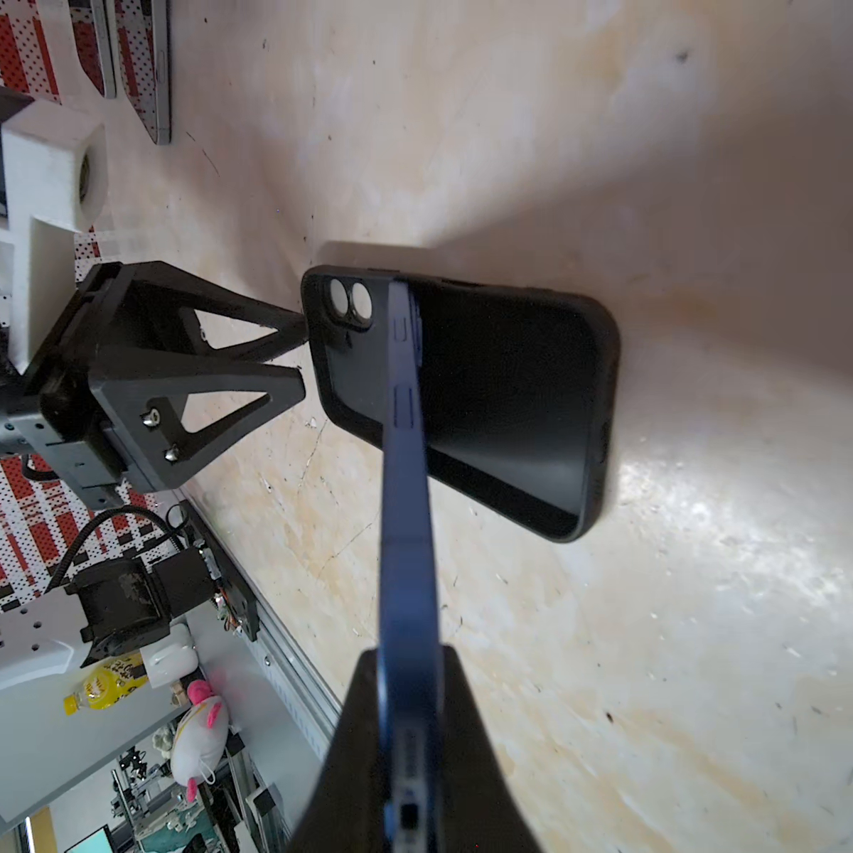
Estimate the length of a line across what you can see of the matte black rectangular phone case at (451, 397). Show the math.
True size ≈ 7.4 cm
Edges: (441, 481), (465, 283)
Size in pixels = √((465 − 441)² + (481 − 283)²) = 199 px
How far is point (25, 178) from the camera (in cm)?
15.2
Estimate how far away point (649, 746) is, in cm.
16.1
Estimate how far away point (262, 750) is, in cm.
73.6
